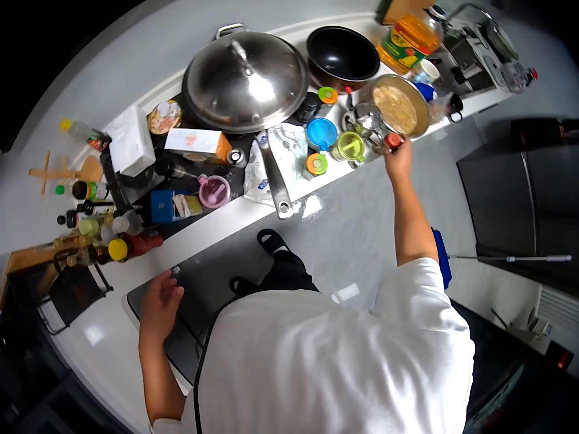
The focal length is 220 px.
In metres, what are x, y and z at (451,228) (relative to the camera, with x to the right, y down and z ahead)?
(1.353, 0.078, 1.493)

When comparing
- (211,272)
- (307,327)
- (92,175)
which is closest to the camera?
(307,327)

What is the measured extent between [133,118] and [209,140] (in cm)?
30.3

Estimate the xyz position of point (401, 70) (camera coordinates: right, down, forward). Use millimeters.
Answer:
(453, -587, 661)

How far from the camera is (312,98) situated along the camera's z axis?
52.8 centimetres

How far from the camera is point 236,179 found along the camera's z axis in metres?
0.652

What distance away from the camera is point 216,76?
0.416m

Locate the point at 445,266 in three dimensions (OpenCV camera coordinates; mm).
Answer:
(1223, 368, 1393)

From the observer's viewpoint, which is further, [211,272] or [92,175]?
[211,272]

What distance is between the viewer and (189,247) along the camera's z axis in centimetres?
65.1

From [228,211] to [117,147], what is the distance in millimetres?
411

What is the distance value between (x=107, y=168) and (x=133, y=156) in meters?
0.281

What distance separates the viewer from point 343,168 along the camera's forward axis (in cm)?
69.1

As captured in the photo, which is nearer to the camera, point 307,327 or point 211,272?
point 307,327

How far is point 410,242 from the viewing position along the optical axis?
1.346 feet

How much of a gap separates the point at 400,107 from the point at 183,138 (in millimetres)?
696

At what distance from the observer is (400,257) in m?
0.422

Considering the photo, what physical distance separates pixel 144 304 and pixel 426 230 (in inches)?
23.36

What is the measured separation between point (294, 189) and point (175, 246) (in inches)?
16.70

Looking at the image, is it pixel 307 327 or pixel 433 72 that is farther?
pixel 433 72

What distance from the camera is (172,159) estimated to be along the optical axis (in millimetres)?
619

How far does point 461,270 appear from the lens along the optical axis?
4.928ft

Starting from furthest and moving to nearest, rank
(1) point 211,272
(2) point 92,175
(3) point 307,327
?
1. (1) point 211,272
2. (2) point 92,175
3. (3) point 307,327
